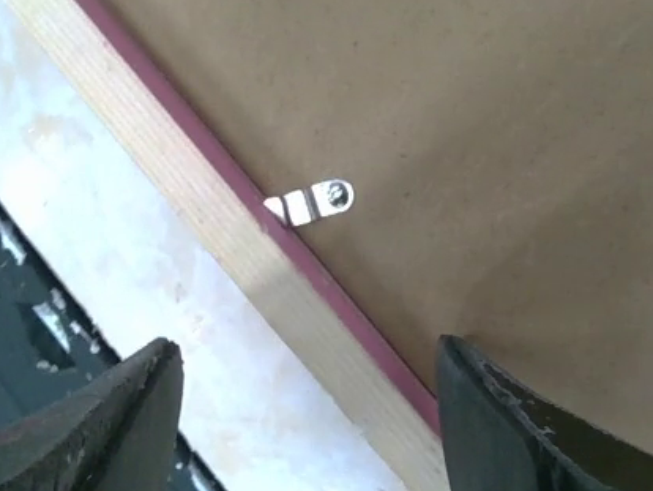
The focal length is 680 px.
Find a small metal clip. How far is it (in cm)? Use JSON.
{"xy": [322, 201], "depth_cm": 16.2}
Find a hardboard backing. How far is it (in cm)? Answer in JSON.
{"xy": [633, 82], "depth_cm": 13.6}
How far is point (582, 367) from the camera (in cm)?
15.4
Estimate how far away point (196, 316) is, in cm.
18.8
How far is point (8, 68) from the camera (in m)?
0.19
